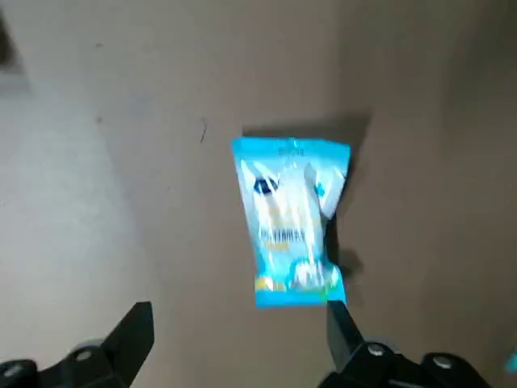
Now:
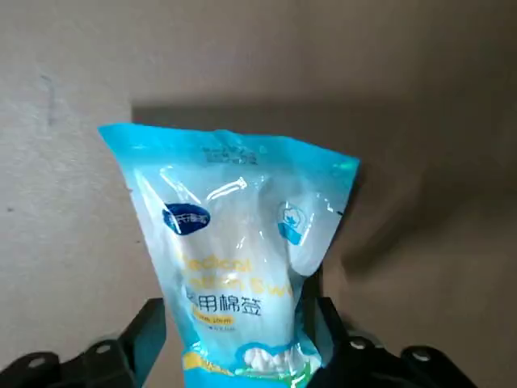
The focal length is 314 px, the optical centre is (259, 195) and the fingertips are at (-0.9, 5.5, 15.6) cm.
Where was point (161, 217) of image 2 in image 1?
[252, 188]
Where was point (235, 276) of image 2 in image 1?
[290, 218]
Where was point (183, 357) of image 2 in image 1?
[255, 282]
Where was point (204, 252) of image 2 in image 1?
[274, 206]
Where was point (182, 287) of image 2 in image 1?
[259, 229]
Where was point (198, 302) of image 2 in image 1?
[269, 236]
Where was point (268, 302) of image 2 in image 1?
[309, 232]
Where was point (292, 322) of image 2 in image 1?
[322, 245]
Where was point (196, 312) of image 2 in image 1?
[268, 243]
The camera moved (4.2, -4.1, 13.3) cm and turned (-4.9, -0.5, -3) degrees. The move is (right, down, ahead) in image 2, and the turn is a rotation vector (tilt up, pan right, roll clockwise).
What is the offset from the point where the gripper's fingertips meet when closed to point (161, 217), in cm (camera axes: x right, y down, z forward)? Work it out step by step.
Same point in image 1: (252, 188)
Lens distortion: small
With the camera's turn undone = (252, 188) rotated by (4.9, 0.5, 3) degrees = (256, 161)
Parallax in x = 256 - 161 = 95 px
Pixels from centre = 256 - 259 = -3 px
Depth = (focal length · move right - pixels from centre · move ahead) / parallax = (314 · 4.2 - (-3) · 13.3) / 95 = (1318.8 - (-39.9)) / 95 = 1358.7 / 95 = 14.3 cm
Right of the camera = (x - centre x) · depth / focal length = (161 - 259) · 14.3 / 314 = -4.5 cm
Down from the camera = (y - centre y) · depth / focal length = (217 - 195) · 14.3 / 314 = 1.0 cm
From the fingertips = (right, down, depth) - fingertips = (-4.5, 1.0, 14.3) - (-0.9, 5.5, 15.6) = (-3.6, -4.5, -1.3) cm
Would closing now pinch that exact spot? no
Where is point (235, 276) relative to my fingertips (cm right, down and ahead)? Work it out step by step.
Same point in image 1: (290, 218)
Lens distortion: small
With the camera's turn undone = (290, 218) rotated by (4.9, 0.5, 3) degrees = (292, 193)
Parallax in y = 193 - 276 = -83 px
Pixels from centre = 193 - 195 = -2 px
Depth = (focal length · move down - pixels from centre · move ahead) / parallax = (314 · (-4.1) - (-2) · 13.3) / (-83) = (-1287.4 - (-26.6)) / (-83) = -1260.8 / (-83) = 15.2 cm
Right of the camera = (x - centre x) · depth / focal length = (235 - 259) · 15.2 / 314 = -1.2 cm
Down from the camera = (y - centre y) · depth / focal length = (276 - 195) · 15.2 / 314 = 3.9 cm
From the fingertips = (right, down, depth) - fingertips = (-1.2, 3.9, 15.2) - (-0.9, 5.5, 15.6) = (-0.3, -1.6, -0.4) cm
Would closing now pinch that exact spot? maybe
